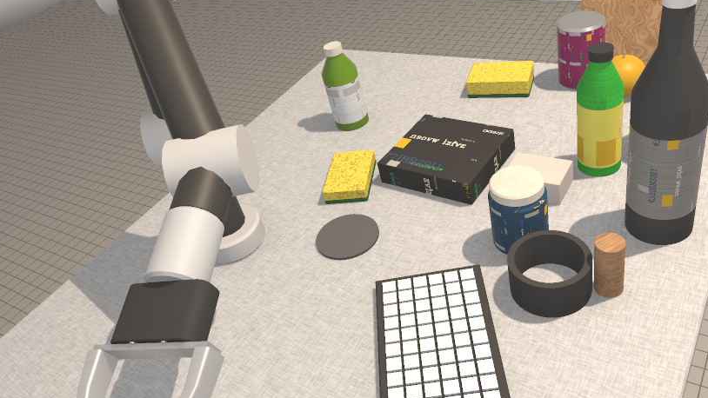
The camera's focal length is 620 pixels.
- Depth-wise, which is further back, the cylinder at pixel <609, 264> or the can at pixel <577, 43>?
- Probably the can.
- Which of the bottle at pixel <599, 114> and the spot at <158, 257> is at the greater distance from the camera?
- It's the bottle at pixel <599, 114>.
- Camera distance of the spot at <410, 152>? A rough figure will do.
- I'd say 93cm.
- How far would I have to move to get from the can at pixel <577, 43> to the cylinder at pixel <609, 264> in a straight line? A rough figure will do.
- It comes to 45cm.
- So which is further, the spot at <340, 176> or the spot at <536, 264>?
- The spot at <340, 176> is deeper.
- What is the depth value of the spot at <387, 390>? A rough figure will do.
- Estimated at 64cm.
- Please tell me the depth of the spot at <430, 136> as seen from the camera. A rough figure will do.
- It's about 95cm away.
